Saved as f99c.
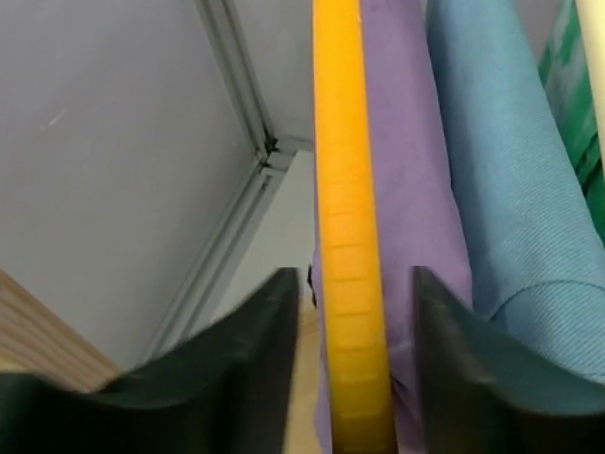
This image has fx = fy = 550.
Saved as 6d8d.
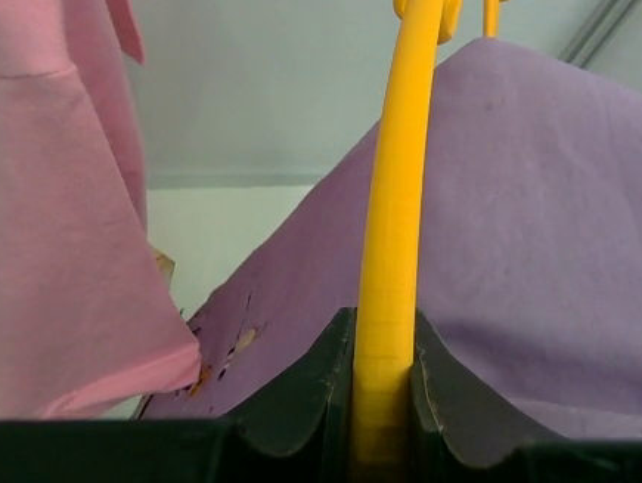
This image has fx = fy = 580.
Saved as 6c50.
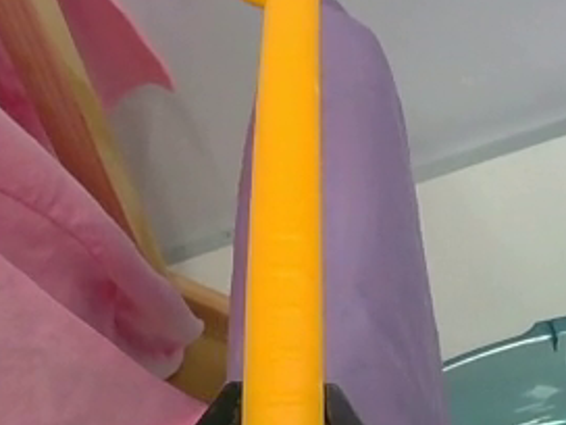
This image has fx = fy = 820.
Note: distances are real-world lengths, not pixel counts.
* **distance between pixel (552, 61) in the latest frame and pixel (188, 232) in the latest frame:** 38 cm
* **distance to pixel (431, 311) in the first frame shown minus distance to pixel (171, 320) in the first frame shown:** -55 cm
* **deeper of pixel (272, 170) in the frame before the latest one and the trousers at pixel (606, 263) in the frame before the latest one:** pixel (272, 170) in the frame before the latest one
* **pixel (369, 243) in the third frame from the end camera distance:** 11 cm
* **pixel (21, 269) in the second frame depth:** 20 cm
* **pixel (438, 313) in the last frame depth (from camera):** 68 cm
